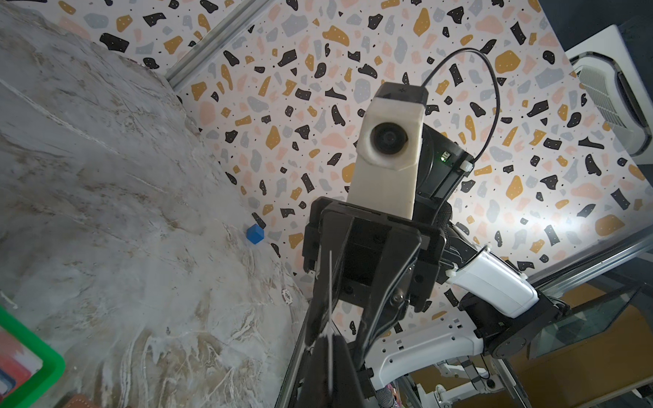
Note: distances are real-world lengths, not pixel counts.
Input: Measure the point at <432, 262> to the point at <332, 190>, straight line. Roughly is fine. Spell it out.
Output: five hundred seventy-five millimetres
Input: Tell me how far into the scene the point at <303, 41> sits, measured from the camera. Roughly is fine. Spell it out.
Output: six hundred ninety-nine millimetres
Input: Work out how far the point at <407, 43> is from the point at <437, 38>. Roughly is fine. Spell it out.
Output: seventy-nine millimetres
Input: Figure out the depth difference between the point at <437, 38> and the closer point at <180, 0>
Roughly is fine. Spell it out.
Output: one hundred twelve millimetres
Input: Of the two, the point at <432, 262> and the point at <325, 182>, which one is farther back?
Output: the point at <325, 182>
Input: what is distance of the point at <332, 190> to the camera
Roughly is fine. Spell it out.
Output: seven hundred fifty-two millimetres
Input: How far back from the lens is the point at <407, 43>? Roughly is fine. Spell it out.
Output: six hundred eighty-three millimetres
